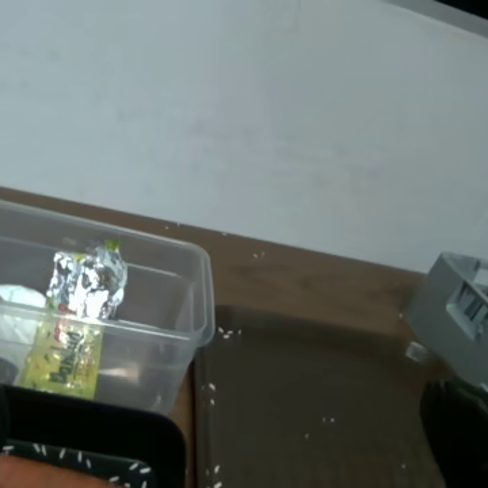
so is the brown serving tray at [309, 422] left of the tool tip or what

No.

What forward advance puts the fingertips level with the brown serving tray?

Approx. 204 mm.

